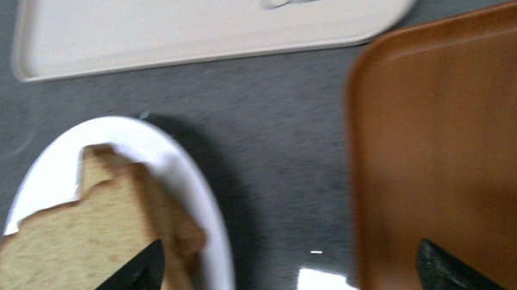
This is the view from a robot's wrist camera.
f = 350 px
Operator: How far is the orange wood-grain tray near (438, 108) from where the fingertips are, in centimetres?
Robot: 11.1 centimeters
Operator: What's the along-axis gap between the gripper tips and the round glossy white plate near (50, 183), in centimetres?
Robot: 15.9 centimeters
Operator: What's the left-right separation from the fingertips to the round glossy white plate near (50, 183), in centimetres?
Robot: Left: 17.5 centimeters
